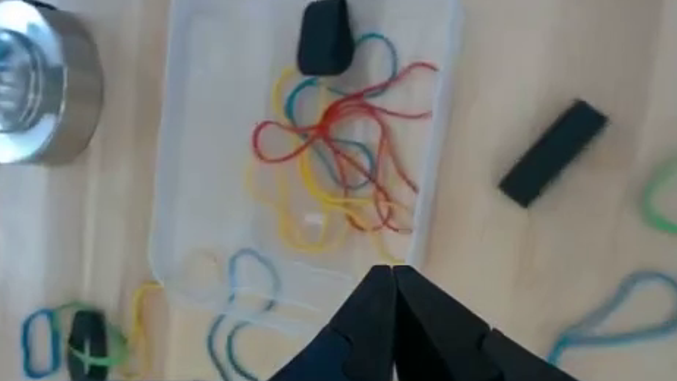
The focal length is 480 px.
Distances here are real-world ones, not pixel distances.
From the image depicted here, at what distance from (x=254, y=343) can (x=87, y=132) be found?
213 millimetres

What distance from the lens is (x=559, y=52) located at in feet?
0.820

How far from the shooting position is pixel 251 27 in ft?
1.049

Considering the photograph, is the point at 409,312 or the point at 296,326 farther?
the point at 296,326

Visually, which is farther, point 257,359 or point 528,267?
point 257,359

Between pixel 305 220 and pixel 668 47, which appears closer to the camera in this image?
pixel 668 47

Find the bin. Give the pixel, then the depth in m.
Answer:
(308, 112), 0.302 m

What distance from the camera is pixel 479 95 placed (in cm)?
26.5

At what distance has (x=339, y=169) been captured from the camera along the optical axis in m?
0.295

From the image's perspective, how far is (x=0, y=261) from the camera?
429 mm

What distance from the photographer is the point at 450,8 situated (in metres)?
0.270

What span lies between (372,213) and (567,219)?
0.351ft

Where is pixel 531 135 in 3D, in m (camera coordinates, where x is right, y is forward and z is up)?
(0.103, 0.256, 0.029)

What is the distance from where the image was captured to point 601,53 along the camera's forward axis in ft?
0.796

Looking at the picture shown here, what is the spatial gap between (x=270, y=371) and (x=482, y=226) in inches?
6.87

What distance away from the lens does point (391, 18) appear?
28.1 centimetres

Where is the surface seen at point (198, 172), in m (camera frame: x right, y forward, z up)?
(-0.101, 0.340, 0.013)

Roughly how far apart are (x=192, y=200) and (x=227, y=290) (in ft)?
0.231
